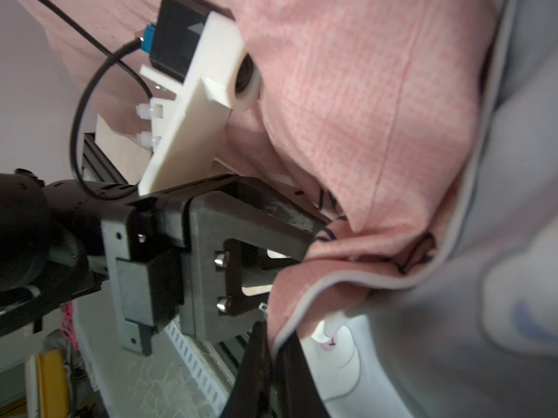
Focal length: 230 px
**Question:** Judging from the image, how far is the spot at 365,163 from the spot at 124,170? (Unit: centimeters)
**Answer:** 42.8 cm

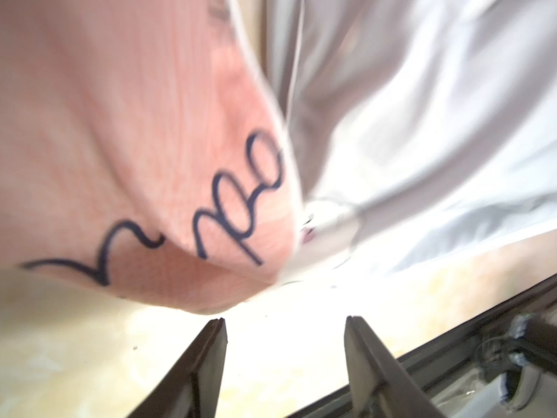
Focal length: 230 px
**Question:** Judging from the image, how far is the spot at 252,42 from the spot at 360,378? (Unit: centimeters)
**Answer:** 14.4 cm

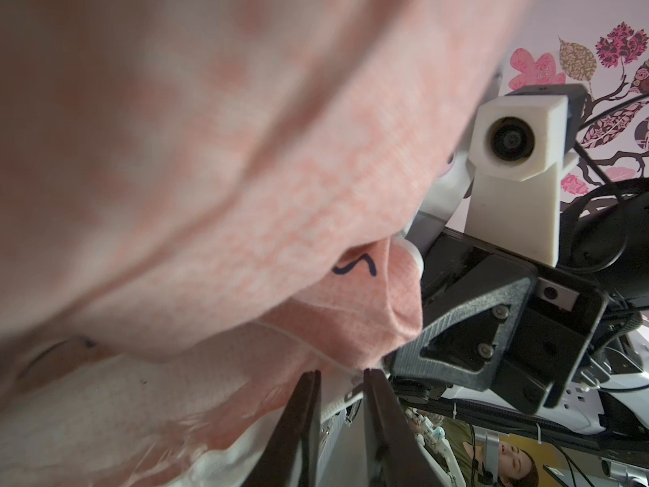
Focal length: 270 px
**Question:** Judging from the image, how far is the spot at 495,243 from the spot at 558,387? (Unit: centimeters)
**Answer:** 7.3 cm

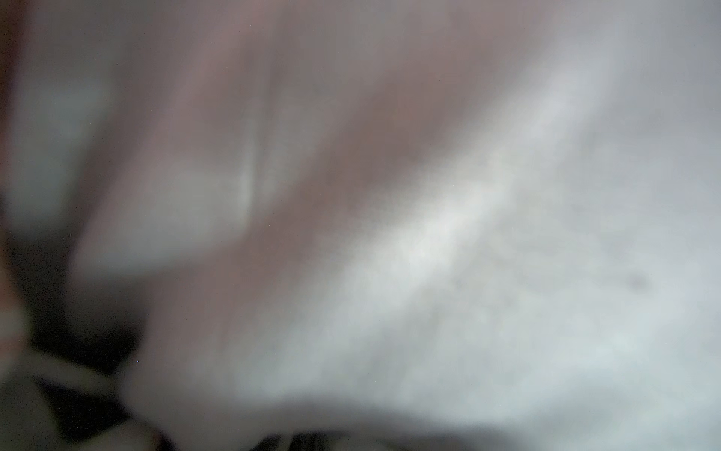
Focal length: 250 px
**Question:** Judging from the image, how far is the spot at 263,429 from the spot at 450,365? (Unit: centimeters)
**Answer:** 4.4 cm

